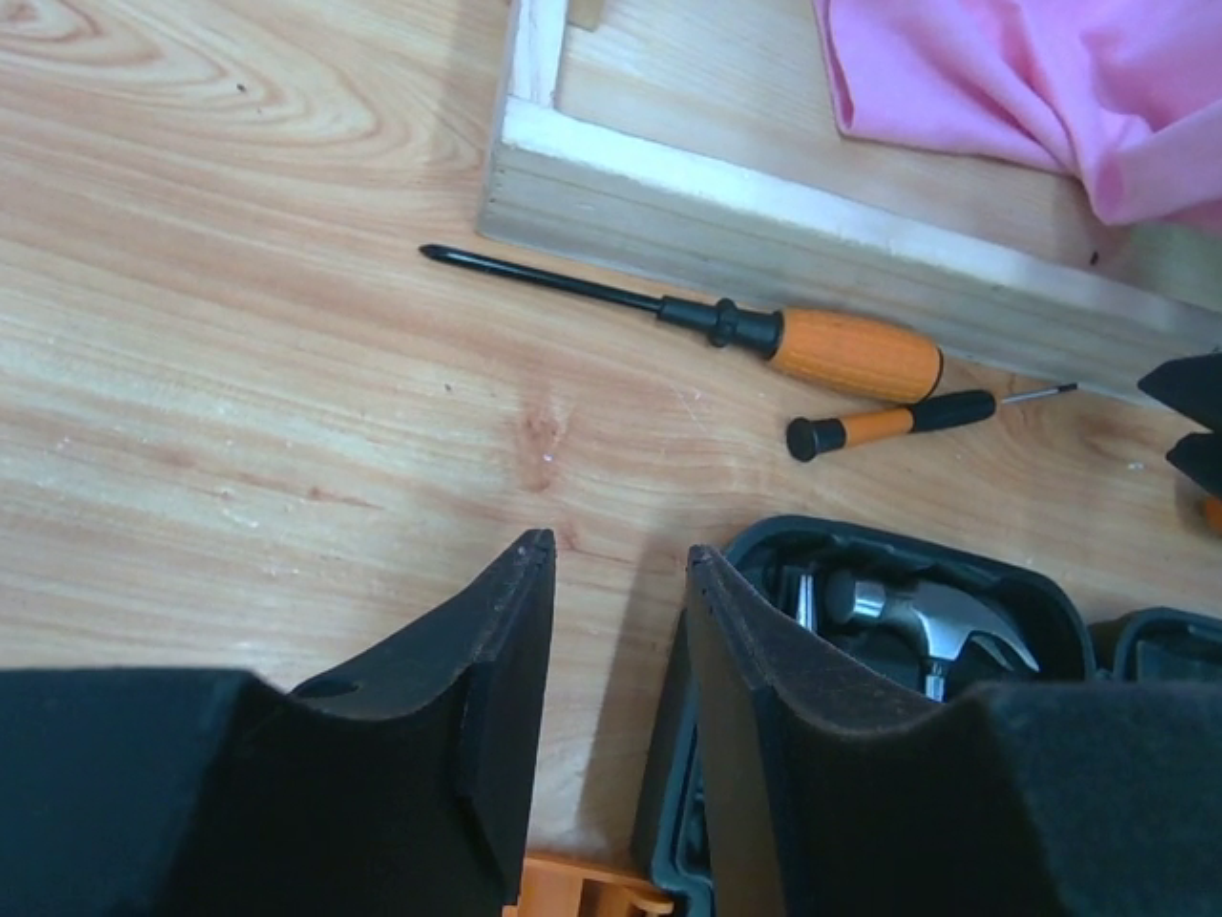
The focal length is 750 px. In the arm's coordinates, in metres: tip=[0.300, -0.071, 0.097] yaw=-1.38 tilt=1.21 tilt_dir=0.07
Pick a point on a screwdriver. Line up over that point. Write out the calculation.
Screwdriver: pixel (850, 354)
Going straight down, the gripper lands at: (533, 608)
Offset right in the image ≈ 0.101 m
Offset up in the image ≈ 0.090 m
Image right, in the arm's axes = (cos(yaw), sin(yaw)) = (cos(-1.38), sin(-1.38)) = (0.190, -0.982)
Image up, in the arm's axes = (-sin(yaw), cos(yaw)) = (0.982, 0.190)
Move = offset right × image right + offset up × image up = 0.101 × (0.190, -0.982) + 0.090 × (0.982, 0.190) = (0.108, -0.082) m
New position = tip + move = (0.300, -0.071) + (0.108, -0.082) = (0.408, -0.153) m
Length of the move = √(0.108² + (-0.082)²) = 0.136 m
Lined up before moving (within 0.02 m)? 0.136 ≥ 0.02, so no
